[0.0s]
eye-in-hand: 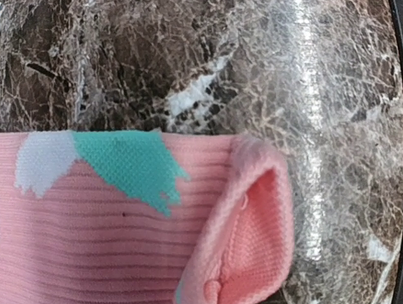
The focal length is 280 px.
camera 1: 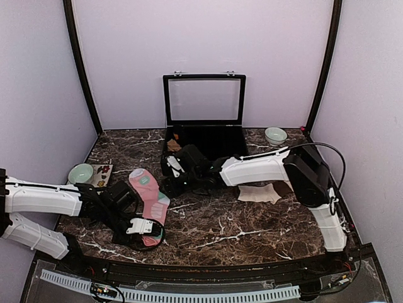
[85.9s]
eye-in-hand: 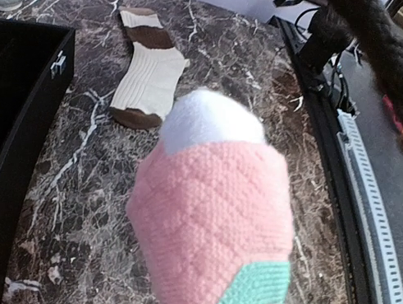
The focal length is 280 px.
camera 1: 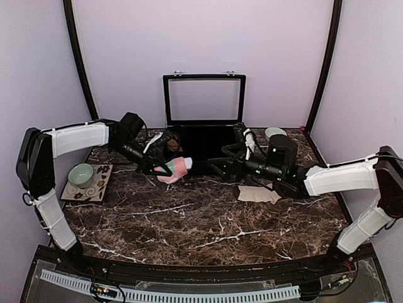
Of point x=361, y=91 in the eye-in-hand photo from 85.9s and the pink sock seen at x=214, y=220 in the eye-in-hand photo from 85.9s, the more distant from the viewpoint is point x=361, y=91 in the eye-in-hand photo from 85.9s.
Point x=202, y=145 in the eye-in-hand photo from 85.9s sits 7.3 centimetres from the camera.
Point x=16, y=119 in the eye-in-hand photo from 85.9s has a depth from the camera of 20.1 centimetres.
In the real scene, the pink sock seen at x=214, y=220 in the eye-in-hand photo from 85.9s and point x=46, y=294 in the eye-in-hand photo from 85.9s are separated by 22.1 centimetres, point to point.
